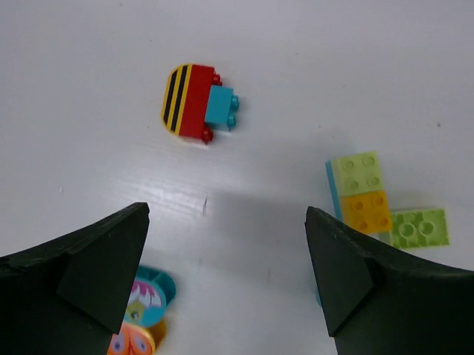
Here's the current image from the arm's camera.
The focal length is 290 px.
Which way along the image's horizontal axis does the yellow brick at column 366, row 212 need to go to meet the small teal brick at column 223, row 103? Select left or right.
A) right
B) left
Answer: B
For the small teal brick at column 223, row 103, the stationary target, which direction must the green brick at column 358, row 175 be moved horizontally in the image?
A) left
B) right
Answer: A
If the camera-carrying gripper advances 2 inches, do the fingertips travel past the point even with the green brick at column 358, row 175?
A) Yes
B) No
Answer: B
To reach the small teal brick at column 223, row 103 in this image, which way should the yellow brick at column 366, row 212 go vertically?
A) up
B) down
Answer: A
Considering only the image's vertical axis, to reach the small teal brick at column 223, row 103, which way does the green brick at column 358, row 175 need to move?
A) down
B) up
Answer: B
